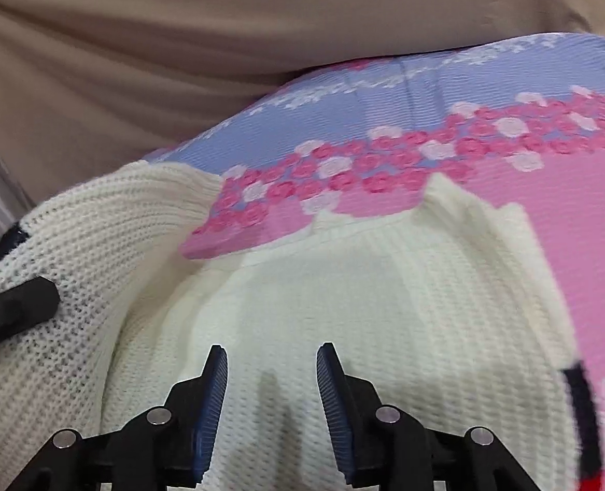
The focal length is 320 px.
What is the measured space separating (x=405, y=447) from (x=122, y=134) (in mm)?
776

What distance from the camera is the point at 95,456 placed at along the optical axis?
0.054 meters

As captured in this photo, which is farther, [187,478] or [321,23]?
[321,23]

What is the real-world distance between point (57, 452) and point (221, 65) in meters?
0.600

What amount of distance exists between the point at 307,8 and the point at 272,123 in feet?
0.676

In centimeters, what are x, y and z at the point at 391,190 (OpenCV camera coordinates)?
(7.5, -4.7, 26.0)

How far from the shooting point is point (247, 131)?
0.444 metres

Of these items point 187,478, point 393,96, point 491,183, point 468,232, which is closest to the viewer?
point 187,478

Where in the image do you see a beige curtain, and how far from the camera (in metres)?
(166, 32), 0.421 metres

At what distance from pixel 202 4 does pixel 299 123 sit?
0.267 metres

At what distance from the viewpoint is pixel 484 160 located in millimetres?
240

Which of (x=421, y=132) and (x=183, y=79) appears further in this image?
(x=183, y=79)

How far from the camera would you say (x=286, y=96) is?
0.460 metres

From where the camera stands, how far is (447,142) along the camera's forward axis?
27.6 cm

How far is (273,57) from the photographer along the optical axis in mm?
486

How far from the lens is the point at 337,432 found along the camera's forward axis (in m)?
0.080

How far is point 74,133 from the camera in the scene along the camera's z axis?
23.04 inches

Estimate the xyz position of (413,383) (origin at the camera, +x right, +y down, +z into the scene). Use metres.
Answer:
(0.048, 0.056, 0.120)
